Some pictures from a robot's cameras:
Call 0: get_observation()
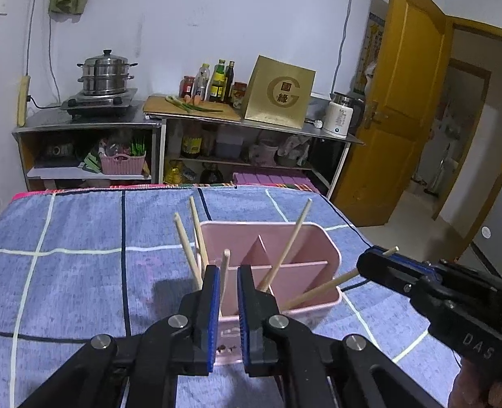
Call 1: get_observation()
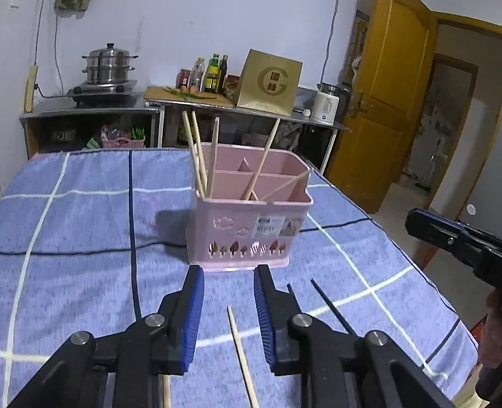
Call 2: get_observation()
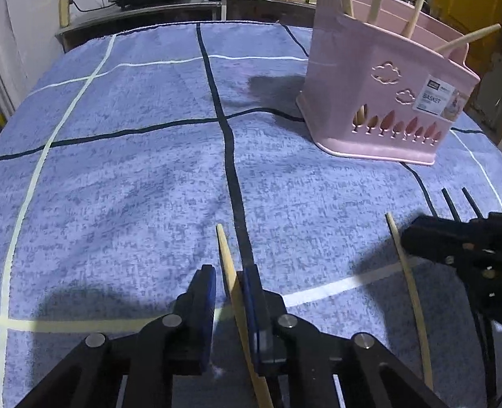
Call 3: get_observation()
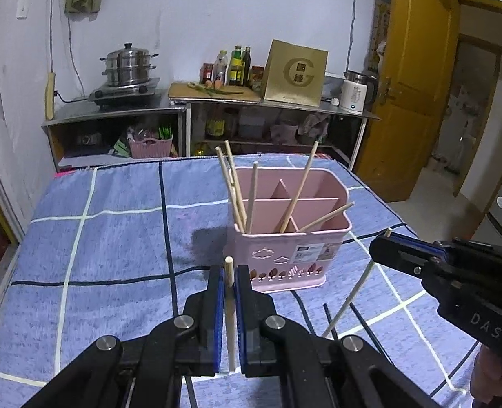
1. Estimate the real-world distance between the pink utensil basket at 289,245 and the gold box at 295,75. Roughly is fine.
~107 centimeters.
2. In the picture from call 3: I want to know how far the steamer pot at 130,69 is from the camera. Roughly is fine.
~100 centimeters.
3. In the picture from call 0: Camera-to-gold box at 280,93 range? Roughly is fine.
~108 centimeters.
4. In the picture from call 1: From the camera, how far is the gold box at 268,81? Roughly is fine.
~115 centimeters.
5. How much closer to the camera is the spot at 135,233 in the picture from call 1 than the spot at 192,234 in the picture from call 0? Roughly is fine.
9 centimeters.
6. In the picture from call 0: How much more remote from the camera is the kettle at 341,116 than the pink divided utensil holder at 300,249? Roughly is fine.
~92 centimeters.
